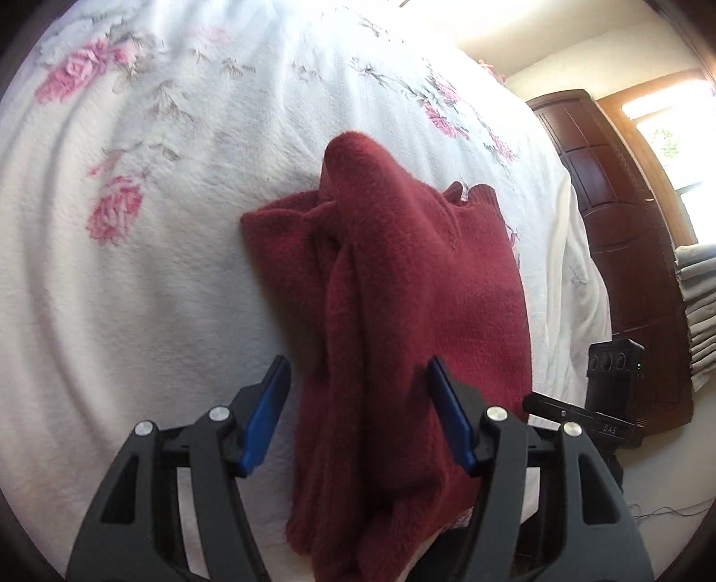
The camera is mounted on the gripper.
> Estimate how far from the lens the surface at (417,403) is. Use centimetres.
10.9 cm
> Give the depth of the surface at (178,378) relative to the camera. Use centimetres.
9.6 cm
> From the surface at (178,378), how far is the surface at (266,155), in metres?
0.141 m
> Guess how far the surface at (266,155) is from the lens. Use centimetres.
15.5 cm
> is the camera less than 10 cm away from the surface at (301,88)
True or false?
False
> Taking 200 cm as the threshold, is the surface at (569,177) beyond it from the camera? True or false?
False
